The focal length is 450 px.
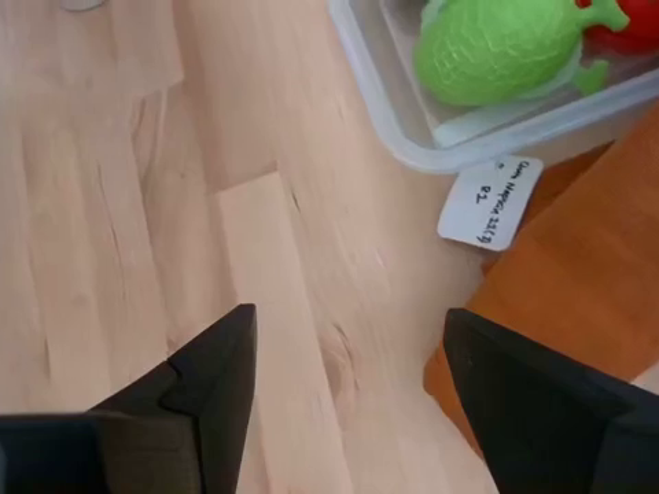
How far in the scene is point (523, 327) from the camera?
184 mm

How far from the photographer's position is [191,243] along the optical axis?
0.869 feet

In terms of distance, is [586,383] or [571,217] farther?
[571,217]

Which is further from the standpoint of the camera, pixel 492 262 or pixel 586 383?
pixel 492 262

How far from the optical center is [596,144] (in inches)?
8.29

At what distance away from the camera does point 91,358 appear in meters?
0.275

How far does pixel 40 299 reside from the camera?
11.45 inches

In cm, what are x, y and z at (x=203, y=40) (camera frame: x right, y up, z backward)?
(-8.0, 13.1, -27.8)

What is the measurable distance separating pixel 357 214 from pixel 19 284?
0.242 metres

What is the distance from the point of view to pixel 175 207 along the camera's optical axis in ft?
0.887

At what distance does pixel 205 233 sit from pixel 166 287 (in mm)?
41

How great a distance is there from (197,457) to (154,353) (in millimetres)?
225

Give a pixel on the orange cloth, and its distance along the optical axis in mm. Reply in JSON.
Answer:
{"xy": [610, 247], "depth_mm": 164}

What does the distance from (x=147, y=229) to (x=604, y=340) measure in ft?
0.805

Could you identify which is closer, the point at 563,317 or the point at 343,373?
the point at 563,317

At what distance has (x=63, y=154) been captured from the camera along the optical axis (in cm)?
29.8

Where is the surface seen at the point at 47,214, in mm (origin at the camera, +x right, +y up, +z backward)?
(-196, 23, -297)

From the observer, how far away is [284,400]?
0.240m

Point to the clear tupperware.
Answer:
(376, 83)
